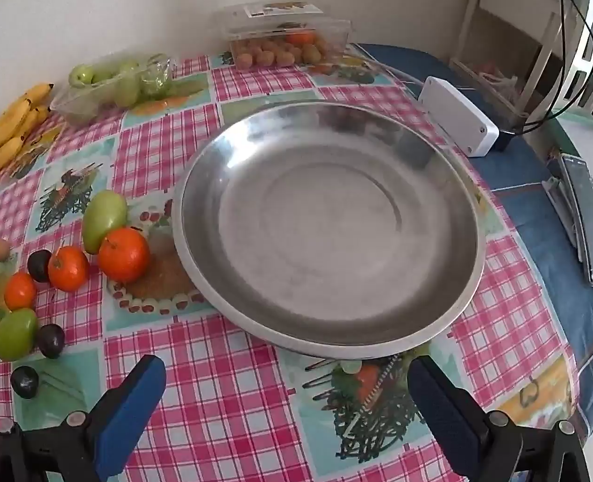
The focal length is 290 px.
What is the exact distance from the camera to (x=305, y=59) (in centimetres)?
36.7

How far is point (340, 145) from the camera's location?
0.267m

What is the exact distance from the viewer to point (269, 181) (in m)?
0.242

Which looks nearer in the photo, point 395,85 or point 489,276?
point 489,276

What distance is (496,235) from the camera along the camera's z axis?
226mm

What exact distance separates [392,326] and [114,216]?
216mm

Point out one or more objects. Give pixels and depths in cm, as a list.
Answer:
- wide steel plate (333, 244): 21.3 cm
- white box (459, 116): 27.7 cm

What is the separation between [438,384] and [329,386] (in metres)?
0.098

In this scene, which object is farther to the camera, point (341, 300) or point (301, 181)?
point (301, 181)

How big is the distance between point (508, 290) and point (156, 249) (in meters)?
0.294

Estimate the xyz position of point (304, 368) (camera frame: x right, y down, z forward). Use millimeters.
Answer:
(6, 78, 164)

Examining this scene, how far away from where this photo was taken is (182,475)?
4.75 inches

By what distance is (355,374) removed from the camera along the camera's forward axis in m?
0.163

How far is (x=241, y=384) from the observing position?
157mm

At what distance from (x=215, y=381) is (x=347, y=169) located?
20.6 centimetres

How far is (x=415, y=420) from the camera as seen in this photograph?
0.145 m

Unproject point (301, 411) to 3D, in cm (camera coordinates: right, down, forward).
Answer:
(0.4, 10.1, 15.0)

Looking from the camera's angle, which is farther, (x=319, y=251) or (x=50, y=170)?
(x=50, y=170)
